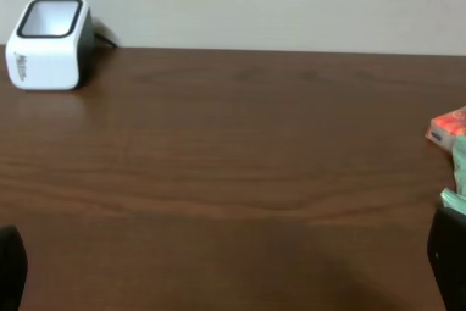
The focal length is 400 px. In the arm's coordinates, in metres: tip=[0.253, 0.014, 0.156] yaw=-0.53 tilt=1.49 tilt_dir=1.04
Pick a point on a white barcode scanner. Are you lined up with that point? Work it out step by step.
White barcode scanner: at (51, 39)
Spot straight below the gripper: below the image
Error right in the image ≈ -0.199 m
Error up in the image ≈ 0.387 m
Image right, in the arm's axes = (cos(yaw), sin(yaw)) = (cos(-0.53), sin(-0.53)) = (0.863, -0.506)
Image up, in the arm's axes = (-sin(yaw), cos(yaw)) = (0.506, 0.863)
Move = error right × image right + error up × image up = -0.199 × (0.863, -0.506) + 0.387 × (0.506, 0.863) = (0.024, 0.435) m
New position = tip + move = (0.253, 0.014) + (0.024, 0.435) = (0.277, 0.449) m
Distance to move = √(0.024² + 0.435²) = 0.436 m
Lined up (within 0.02 m)? 0.436 ≥ 0.02, so no
